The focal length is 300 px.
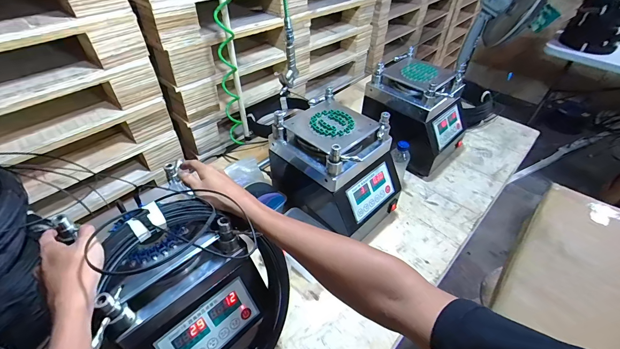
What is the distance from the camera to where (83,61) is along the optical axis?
2.582ft

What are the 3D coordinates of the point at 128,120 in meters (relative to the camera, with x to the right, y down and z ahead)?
(-0.528, -0.158, 0.874)

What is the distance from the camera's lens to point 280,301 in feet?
1.735

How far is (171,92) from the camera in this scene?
969 mm

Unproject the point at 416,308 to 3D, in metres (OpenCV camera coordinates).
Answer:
(0.113, 0.141, 0.316)

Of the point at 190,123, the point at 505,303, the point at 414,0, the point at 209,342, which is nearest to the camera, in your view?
the point at 209,342

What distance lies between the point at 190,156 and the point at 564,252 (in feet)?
4.238

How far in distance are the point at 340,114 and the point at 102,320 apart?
0.587 meters

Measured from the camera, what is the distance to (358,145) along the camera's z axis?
714 mm

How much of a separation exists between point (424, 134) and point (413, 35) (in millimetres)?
1187

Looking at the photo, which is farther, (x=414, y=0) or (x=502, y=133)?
(x=414, y=0)

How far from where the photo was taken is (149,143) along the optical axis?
3.110 feet

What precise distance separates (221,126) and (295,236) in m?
0.890

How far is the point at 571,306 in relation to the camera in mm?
826

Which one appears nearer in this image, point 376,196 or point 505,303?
point 376,196

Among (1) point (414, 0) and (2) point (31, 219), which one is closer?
(2) point (31, 219)

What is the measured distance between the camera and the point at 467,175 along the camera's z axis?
1.007m

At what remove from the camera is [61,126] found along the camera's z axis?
30.79 inches

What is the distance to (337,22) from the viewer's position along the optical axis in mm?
1382

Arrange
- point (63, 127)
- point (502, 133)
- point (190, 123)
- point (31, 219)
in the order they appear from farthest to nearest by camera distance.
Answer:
point (502, 133)
point (190, 123)
point (63, 127)
point (31, 219)

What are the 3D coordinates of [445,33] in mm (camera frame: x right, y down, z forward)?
(990, -1029, 2187)

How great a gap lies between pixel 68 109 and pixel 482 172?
1277mm

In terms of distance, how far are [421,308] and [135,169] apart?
1.013 metres
